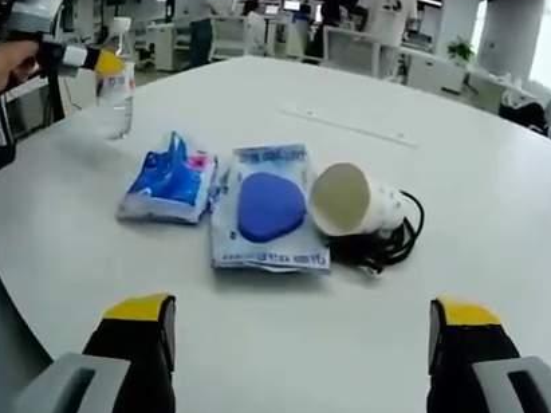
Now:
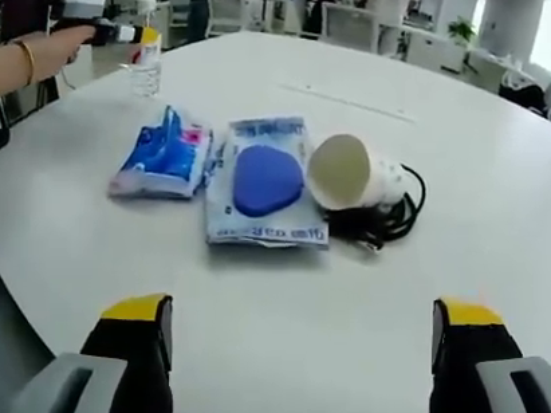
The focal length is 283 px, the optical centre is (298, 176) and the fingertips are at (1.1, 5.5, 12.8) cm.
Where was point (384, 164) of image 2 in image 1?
[384, 191]
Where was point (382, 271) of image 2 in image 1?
[383, 294]
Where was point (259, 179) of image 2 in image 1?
[263, 205]
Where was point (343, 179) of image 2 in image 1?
[344, 206]
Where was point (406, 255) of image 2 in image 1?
[406, 278]
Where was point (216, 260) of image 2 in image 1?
[221, 284]
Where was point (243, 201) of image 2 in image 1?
[247, 227]
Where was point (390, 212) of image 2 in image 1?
[390, 237]
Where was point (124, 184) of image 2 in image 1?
[130, 207]
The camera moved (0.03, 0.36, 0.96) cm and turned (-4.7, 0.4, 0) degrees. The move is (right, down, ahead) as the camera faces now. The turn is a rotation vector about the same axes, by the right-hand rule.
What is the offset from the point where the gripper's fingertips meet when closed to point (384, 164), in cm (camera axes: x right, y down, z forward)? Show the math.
Match in image 1: (384, 191)
Lens distortion: small
Corrected for the turn = (384, 191) rotated by (4.7, -0.4, 0) degrees = (382, 168)
Disparity in y = 168 - 164 = 4 px, too small to triangulate
Depth by eye ≈ 24.3 cm
Right of the camera ≈ 7.6 cm
Down from the camera ≈ -1.1 cm
Offset = (right, down, depth) - fingertips = (7.6, -1.1, 24.3) - (1.1, 5.5, 12.8) = (6.5, -6.6, 11.5) cm
Between the fingers? no
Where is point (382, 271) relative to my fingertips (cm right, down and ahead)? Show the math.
Match in image 1: (383, 294)
Lens distortion: too large to triangulate
Depth by eye ≈ 23.5 cm
Right of the camera ≈ 7.5 cm
Down from the camera ≈ 8.5 cm
Offset = (right, down, depth) - fingertips = (7.5, 8.5, 23.5) - (1.1, 5.5, 12.8) = (6.4, 3.0, 10.7) cm
Between the fingers? no
